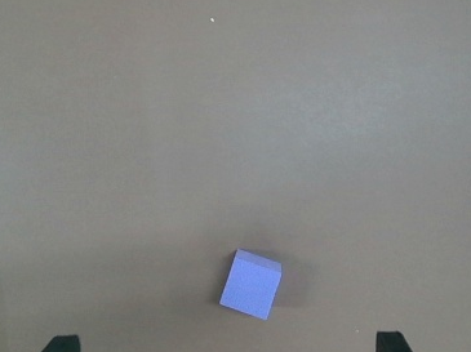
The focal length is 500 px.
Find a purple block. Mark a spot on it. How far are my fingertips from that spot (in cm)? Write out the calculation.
Where the fingertips would meet: at (229, 342), depth: about 16.4 cm
Purple block: at (254, 275), depth: about 59.6 cm
Forward = object depth - fingertip depth = 59.6 - 16.4 = 43.2 cm
Right of the fingertips: about 0.2 cm
Down from the fingertips: about 7.7 cm
Straight-line distance = sqrt(forward^2 + right^2 + down^2) = sqrt(43.2^2 + 0.2^2 + 7.7^2) = 43.9 cm
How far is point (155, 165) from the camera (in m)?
0.656
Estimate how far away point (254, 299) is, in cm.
59.6
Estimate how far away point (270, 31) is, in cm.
65.3
